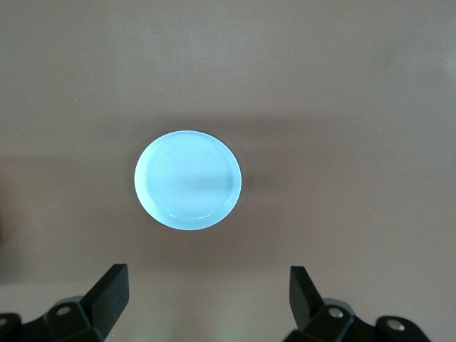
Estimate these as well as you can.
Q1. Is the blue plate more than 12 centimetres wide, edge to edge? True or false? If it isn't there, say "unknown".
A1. True.

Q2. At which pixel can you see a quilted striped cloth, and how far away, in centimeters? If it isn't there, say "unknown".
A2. unknown

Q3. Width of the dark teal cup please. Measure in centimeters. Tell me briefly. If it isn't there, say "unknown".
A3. unknown

